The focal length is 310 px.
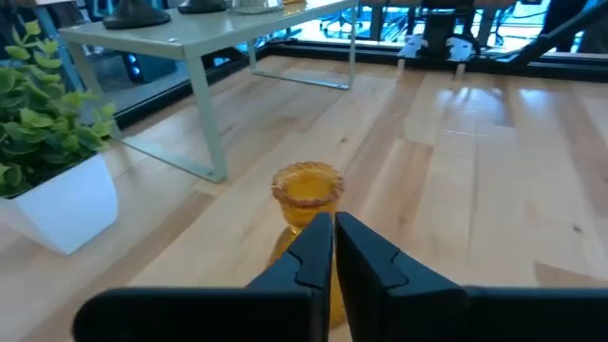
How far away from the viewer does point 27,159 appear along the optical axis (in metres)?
0.22

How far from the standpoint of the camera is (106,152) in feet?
1.34

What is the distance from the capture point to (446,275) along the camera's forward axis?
228mm

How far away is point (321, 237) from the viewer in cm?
8.2

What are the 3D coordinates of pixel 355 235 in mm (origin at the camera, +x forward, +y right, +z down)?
(84, 14, 17)

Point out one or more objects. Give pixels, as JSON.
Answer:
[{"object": "holder", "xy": [306, 185]}]

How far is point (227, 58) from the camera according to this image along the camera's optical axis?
2.196ft

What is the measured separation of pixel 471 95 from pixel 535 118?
11.2 cm

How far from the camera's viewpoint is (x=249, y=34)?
30.9 centimetres

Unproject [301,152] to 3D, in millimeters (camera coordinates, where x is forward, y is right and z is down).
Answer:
(387, -6, -28)

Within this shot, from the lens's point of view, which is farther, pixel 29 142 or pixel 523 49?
pixel 523 49

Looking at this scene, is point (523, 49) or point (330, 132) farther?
point (523, 49)

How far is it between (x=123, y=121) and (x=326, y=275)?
50.3cm

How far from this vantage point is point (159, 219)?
11.47 inches

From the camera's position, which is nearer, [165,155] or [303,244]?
[303,244]

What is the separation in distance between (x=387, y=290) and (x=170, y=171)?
1.155 feet

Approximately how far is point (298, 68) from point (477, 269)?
0.56 metres

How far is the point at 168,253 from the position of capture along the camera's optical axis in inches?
10.10
